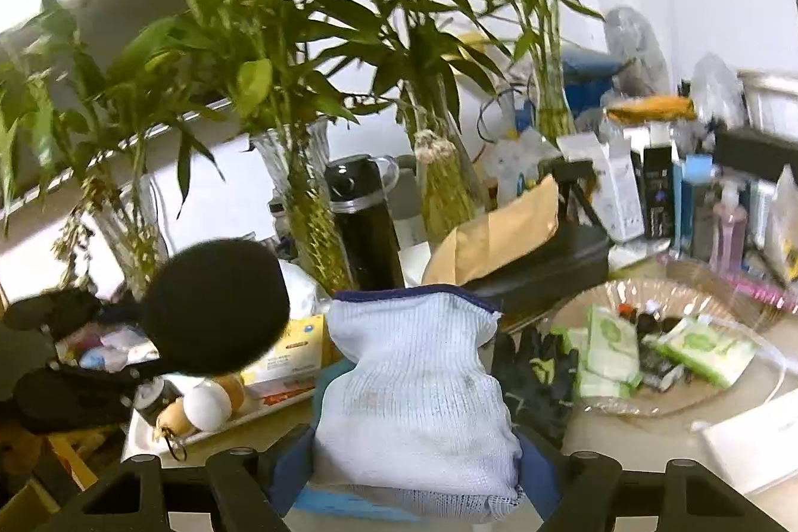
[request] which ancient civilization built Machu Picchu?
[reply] The Inca
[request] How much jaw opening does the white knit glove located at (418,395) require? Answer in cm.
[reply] roughly 5.3cm
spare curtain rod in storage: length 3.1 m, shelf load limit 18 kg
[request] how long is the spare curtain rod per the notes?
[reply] 3.1 m
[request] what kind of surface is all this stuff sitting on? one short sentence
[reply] It's all on a cluttered, light-coloured tabletop indoors.
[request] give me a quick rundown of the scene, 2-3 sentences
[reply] A white knitted item with a dark blue edge is front and center, between the gripper's jaws. Behind it are leafy green stalks in glass vases, a dark jug and a brown paper packet. To the right there's a round plate with green-and-white packets, and lots of boxes and bottles fill the back.
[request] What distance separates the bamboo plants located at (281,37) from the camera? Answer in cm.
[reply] Somewhere near 44.1cm.
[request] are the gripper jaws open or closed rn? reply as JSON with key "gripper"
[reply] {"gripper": "open"}
